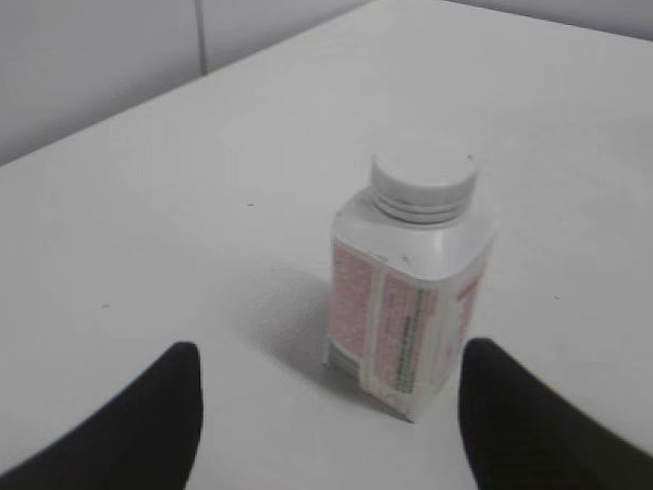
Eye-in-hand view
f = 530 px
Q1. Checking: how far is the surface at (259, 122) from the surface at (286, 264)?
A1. approximately 190 mm

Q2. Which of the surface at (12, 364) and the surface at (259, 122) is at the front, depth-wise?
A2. the surface at (12, 364)

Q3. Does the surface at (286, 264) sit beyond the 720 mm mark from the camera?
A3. no

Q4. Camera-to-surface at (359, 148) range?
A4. approximately 479 mm

